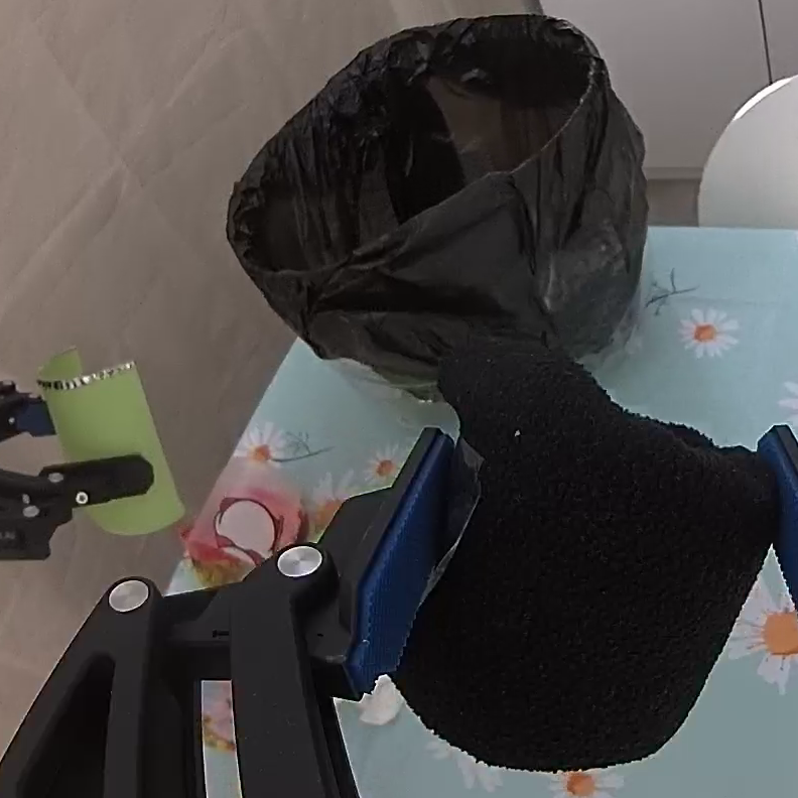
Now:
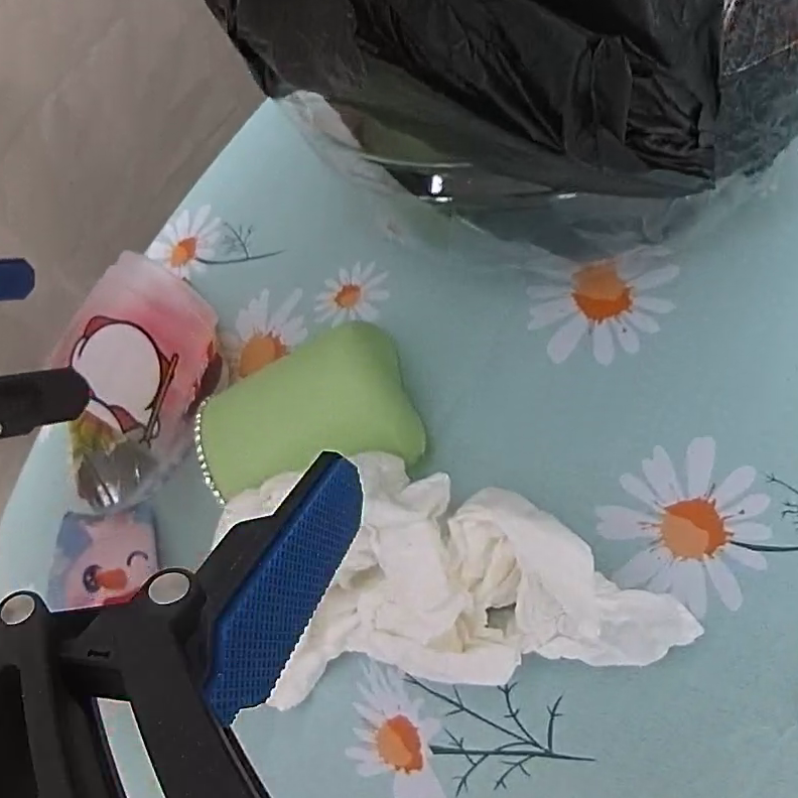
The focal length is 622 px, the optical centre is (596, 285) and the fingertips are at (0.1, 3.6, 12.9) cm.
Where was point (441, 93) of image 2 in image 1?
[413, 359]
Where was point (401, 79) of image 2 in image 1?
[394, 355]
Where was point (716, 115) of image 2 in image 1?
[556, 333]
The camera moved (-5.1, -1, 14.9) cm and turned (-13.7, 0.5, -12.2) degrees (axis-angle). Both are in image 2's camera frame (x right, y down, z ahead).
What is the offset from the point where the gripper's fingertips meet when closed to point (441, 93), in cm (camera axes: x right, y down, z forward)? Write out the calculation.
In image 1: (413, 359)
Lens distortion: too large to triangulate
Depth by eye ~ 11.8 cm
Right of the camera ~ -3.1 cm
Down from the camera ~ -3.9 cm
Offset = (right, down, depth) - fingertips = (-3.1, -3.9, 11.8) - (0.1, 3.6, 12.9) = (-3.2, -7.5, -1.1) cm
Between the fingers? no
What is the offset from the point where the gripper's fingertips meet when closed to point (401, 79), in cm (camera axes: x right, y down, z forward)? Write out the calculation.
In image 1: (394, 355)
Lens distortion: too large to triangulate
Depth by eye ~ 11.4 cm
Right of the camera ~ -3.9 cm
Down from the camera ~ -4.1 cm
Offset = (right, down, depth) - fingertips = (-3.9, -4.1, 11.4) - (0.1, 3.6, 12.9) = (-4.0, -7.7, -1.5) cm
Between the fingers? no
